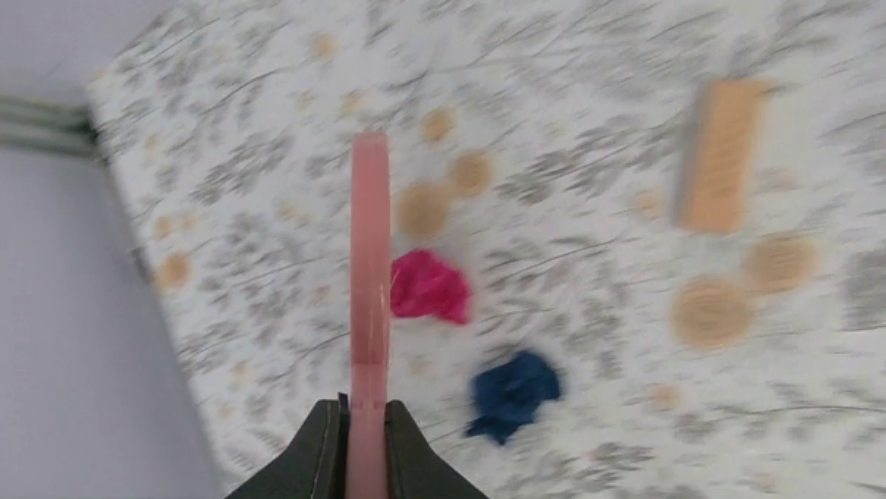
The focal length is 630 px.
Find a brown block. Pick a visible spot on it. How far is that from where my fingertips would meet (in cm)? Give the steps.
Where the fingertips would meet: pixel (366, 405), depth ≈ 14.9 cm
Brown block: pixel (712, 215), depth ≈ 32.4 cm
Forward = object depth − fingertip depth = 32.4 − 14.9 = 17.5 cm
Right of the fingertips ≈ 17.6 cm
Down from the fingertips ≈ -7.6 cm
Total distance = √(forward² + right² + down²) = √(17.5² + 17.6² + (-7.6)²) = 26.0 cm
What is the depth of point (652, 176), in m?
0.35
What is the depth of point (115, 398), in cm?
52.6
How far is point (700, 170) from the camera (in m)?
0.32
